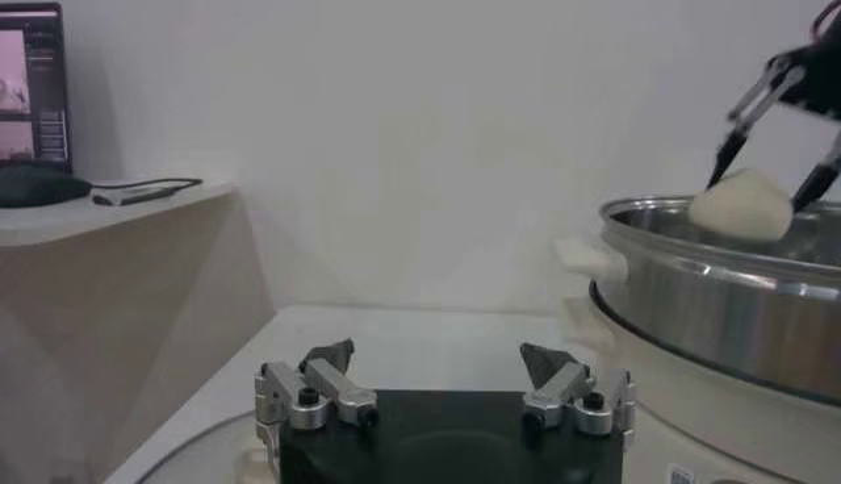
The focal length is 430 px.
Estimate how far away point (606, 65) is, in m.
0.603
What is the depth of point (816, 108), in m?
0.317
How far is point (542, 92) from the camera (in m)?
0.621
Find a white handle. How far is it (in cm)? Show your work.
Position in the image: (588, 261)
Opposite edges: (556, 250), (627, 272)
Span in the image = √((627 - 556)² + (272 - 250)²) = 74 px
Real span ≈ 5.4 cm
Depth = focal length · real span / span in the image = 430 · 5.4 / 74 = 31.4 cm
